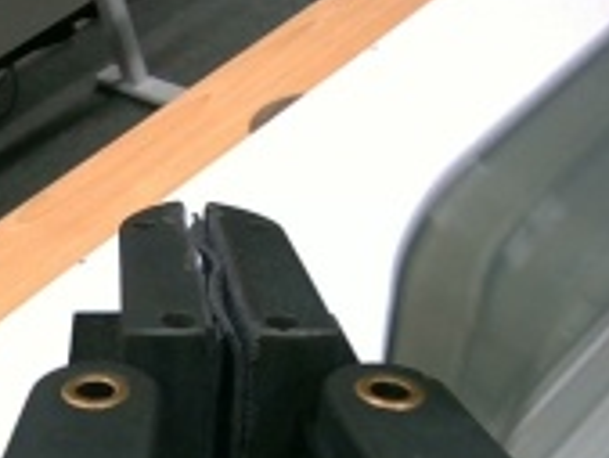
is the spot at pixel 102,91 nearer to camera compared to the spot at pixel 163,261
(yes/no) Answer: no
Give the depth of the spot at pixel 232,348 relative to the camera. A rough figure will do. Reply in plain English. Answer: The spot at pixel 232,348 sits 9 centimeters from the camera.
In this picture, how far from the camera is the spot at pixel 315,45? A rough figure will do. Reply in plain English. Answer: The image puts the spot at pixel 315,45 at a depth of 50 centimeters.
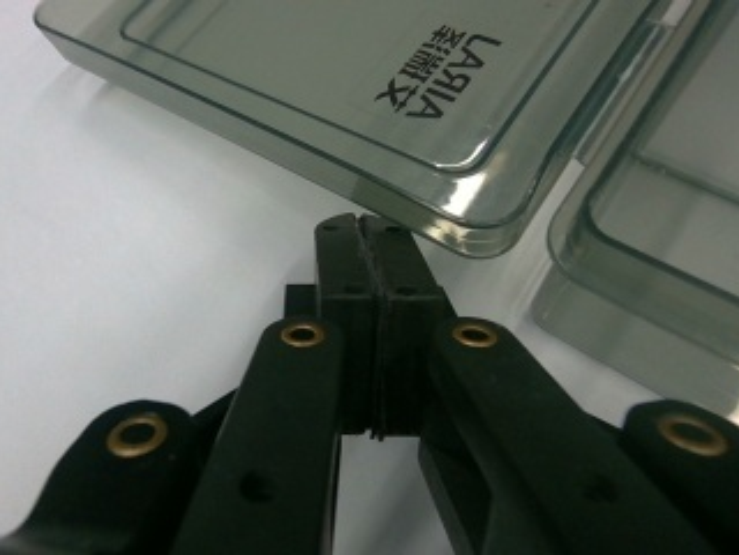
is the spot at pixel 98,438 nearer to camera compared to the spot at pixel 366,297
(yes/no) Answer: yes
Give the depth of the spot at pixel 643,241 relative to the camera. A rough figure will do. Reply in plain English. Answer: The spot at pixel 643,241 sits 11 centimeters from the camera.
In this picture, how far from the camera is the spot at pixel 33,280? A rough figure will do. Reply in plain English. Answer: The image puts the spot at pixel 33,280 at a depth of 12 centimeters.
